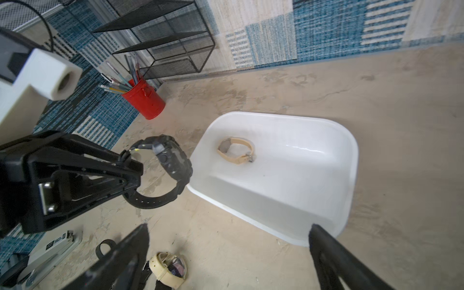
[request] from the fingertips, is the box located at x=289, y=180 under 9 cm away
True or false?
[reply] False
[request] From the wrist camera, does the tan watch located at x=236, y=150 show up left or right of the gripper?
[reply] Right
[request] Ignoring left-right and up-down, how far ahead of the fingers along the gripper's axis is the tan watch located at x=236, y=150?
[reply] 24.9 cm
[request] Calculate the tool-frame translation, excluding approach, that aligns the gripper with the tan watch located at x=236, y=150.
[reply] Right: 1.3 cm and down: 8.3 cm
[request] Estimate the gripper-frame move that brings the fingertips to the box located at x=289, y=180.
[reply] Right: 10.0 cm, down: 8.8 cm and forward: 16.0 cm
